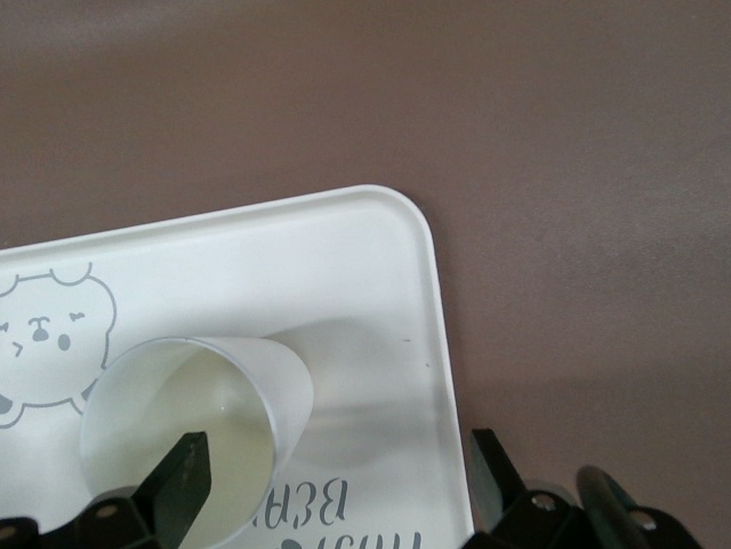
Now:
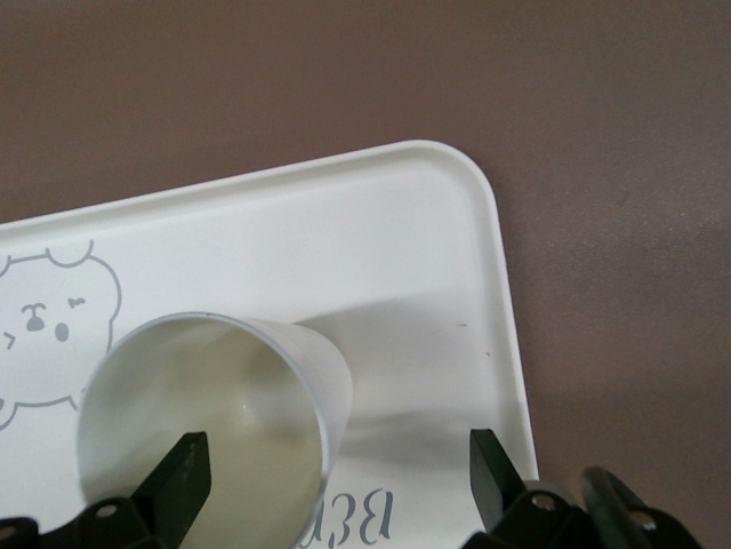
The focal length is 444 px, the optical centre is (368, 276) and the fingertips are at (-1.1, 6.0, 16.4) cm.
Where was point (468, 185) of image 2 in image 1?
[412, 224]
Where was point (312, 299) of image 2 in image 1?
[279, 315]
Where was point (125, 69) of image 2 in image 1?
[120, 112]
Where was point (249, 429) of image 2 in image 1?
[227, 427]
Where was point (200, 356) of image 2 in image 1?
[183, 366]
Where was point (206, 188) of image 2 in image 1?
[190, 220]
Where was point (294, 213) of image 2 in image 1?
[265, 243]
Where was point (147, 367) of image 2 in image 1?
[139, 377]
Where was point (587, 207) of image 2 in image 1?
[511, 242]
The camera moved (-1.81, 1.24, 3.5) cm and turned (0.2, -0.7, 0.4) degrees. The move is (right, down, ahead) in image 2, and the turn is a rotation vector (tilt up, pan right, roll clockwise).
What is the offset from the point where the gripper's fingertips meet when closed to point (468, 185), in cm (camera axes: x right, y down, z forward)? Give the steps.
Same point in image 1: (412, 224)
Lens distortion: small
With the camera's turn undone = (412, 224) rotated by (-0.2, 0.7, -0.4) degrees = (417, 225)
Shift in x = 417 - 468 = -51 px
Pixels from centre = 417 - 368 = 49 px
Depth = (focal length * move right - pixels from centre * move ahead) / shift = (444 * (-1.81) - 49 * 3.5) / (-51) = (-803.64 - 171.5) / (-51) = -975.14 / (-51) = 19.1 cm
Right of the camera = (x - centre x) * depth / focal length = (468 - 368) * 19.1 / 444 = 4.3 cm
Down from the camera = (y - centre y) * depth / focal length = (185 - 276) * 19.1 / 444 = -3.9 cm
From the fingertips = (right, down, depth) - fingertips = (4.3, -3.9, 19.1) - (-1.1, 6.0, 16.4) = (5.4, -9.9, 2.7) cm
Between the fingers? no
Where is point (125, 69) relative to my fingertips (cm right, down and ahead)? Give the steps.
Same point in image 1: (120, 112)
Lens distortion: small
With the camera's turn undone = (120, 112) rotated by (-0.2, 0.7, -0.4) degrees = (126, 117)
Shift in y = 117 - 69 = 48 px
Pixels from centre = 117 - 276 = -159 px
Depth = (focal length * move down - pixels from centre * move ahead) / shift = (444 * 1.24 - (-159) * 3.5) / 48 = (550.56 - (-556.5)) / 48 = 1107.06 / 48 = 23.1 cm
Right of the camera ≈ -12.8 cm
Down from the camera ≈ -10.9 cm
From the fingertips = (right, down, depth) - fingertips = (-12.8, -10.9, 23.1) - (-1.1, 6.0, 16.4) = (-11.7, -16.9, 6.7) cm
Between the fingers? no
